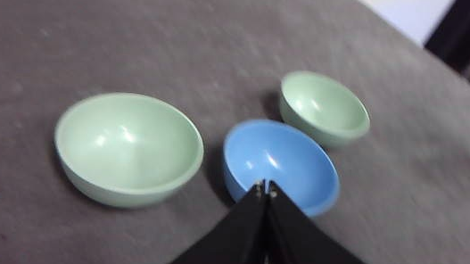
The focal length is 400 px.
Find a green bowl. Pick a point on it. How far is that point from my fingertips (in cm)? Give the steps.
Where the fingertips would meet: pixel (265, 194), depth ≈ 13.3 cm
Green bowl: pixel (318, 105), depth ≈ 65.2 cm
Ahead = object depth - fingertip depth = 65.2 - 13.3 = 51.9 cm
Right of the fingertips ≈ 8.6 cm
Down from the fingertips ≈ -3.9 cm
Distance = sqrt(ahead^2 + right^2 + down^2) = sqrt(51.9^2 + 8.6^2 + (-3.9)^2) = 52.8 cm
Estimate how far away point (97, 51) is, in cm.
57.9
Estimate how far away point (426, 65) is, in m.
1.013
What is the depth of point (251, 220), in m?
0.102
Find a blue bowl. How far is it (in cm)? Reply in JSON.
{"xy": [267, 150], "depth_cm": 51.4}
